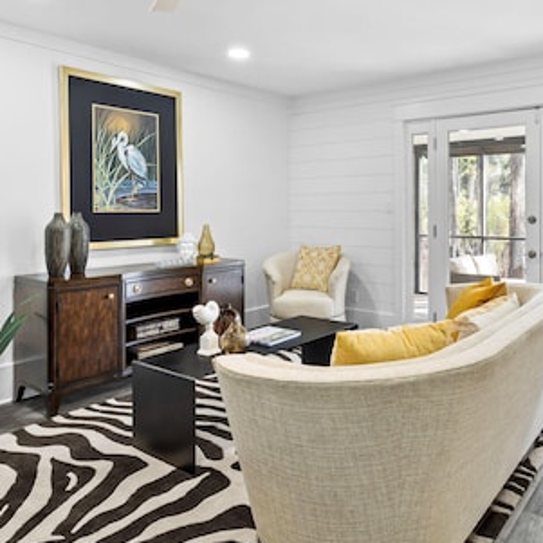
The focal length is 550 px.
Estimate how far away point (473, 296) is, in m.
2.66
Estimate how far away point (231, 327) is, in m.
2.80
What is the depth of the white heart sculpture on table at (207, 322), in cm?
289.6
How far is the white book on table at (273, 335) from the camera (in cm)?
319.1
